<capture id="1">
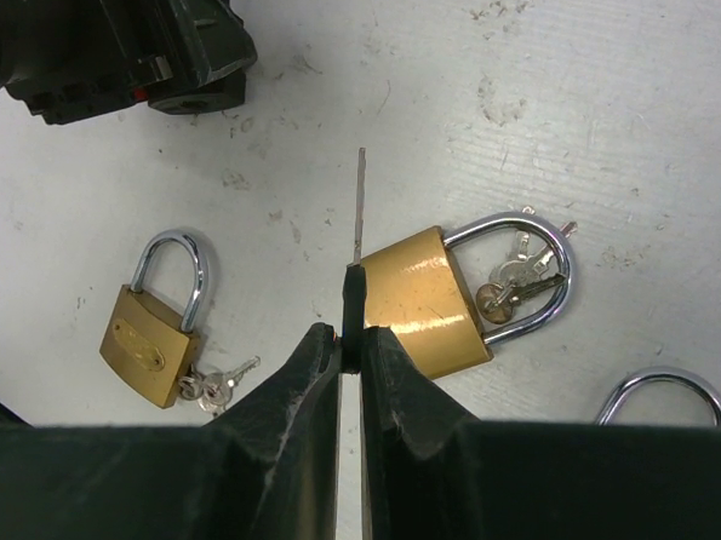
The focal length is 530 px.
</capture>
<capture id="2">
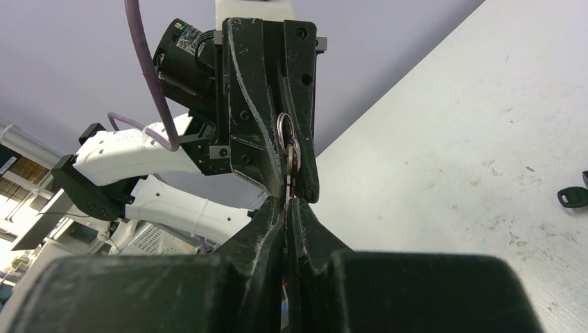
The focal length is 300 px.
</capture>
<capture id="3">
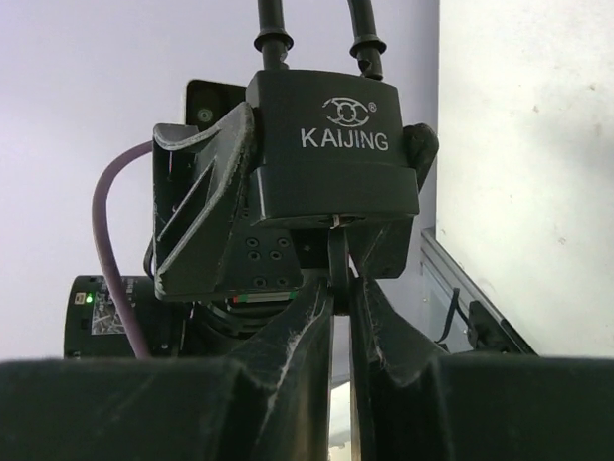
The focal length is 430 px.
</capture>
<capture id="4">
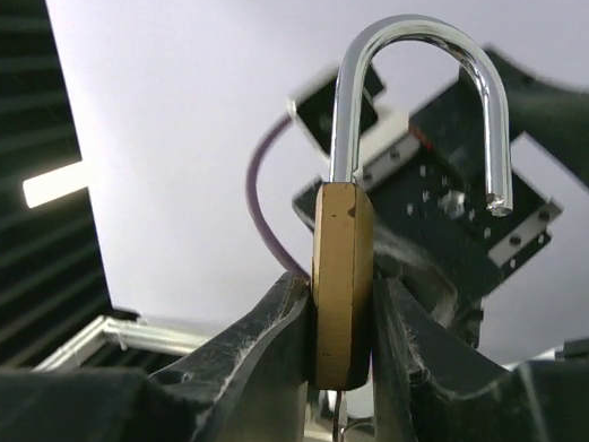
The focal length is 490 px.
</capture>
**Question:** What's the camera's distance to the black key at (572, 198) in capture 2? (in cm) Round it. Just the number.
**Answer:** 35

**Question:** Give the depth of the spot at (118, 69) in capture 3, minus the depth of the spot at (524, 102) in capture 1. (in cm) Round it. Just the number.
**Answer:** 33

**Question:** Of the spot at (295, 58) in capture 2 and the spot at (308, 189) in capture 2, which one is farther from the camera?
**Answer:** spot at (295, 58) in capture 2

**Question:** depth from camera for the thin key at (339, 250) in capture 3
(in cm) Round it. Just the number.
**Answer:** 14

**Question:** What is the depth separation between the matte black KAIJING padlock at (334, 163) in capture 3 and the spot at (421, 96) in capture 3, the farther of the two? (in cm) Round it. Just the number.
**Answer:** 49

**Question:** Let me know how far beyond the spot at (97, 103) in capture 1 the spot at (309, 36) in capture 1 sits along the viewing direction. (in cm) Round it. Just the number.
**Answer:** 5

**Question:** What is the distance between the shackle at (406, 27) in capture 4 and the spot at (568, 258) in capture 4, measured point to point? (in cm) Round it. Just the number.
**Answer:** 66

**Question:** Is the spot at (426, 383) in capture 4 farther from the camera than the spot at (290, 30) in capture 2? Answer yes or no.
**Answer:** no

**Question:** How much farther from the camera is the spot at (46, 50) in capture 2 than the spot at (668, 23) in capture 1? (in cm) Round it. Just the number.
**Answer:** 36

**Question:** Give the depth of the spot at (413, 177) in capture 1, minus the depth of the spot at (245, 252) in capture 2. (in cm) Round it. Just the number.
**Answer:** 18

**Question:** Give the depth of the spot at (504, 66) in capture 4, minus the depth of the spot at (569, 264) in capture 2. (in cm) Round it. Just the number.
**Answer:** -8

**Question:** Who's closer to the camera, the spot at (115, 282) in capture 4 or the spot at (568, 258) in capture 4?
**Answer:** spot at (568, 258) in capture 4

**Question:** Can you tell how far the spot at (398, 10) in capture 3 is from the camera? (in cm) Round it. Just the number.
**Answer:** 57

